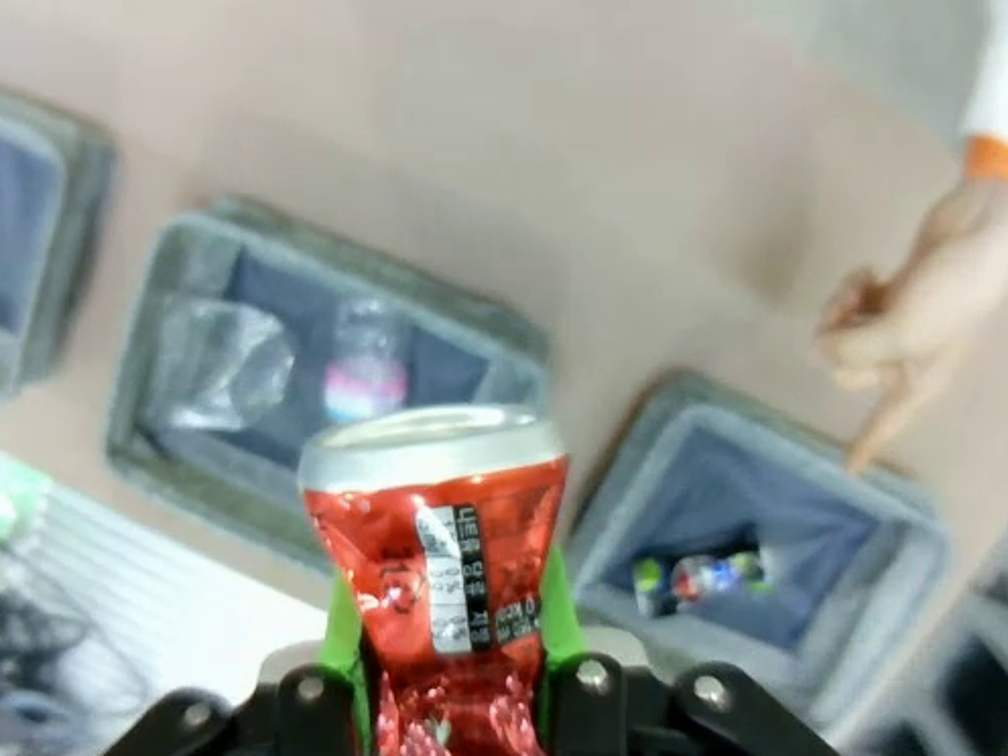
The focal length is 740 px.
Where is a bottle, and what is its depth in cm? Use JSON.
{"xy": [364, 387], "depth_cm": 51.6}
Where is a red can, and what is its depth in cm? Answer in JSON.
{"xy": [431, 500], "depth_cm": 11.0}
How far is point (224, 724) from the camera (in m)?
0.096
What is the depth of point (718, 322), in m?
0.528
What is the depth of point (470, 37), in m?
0.480
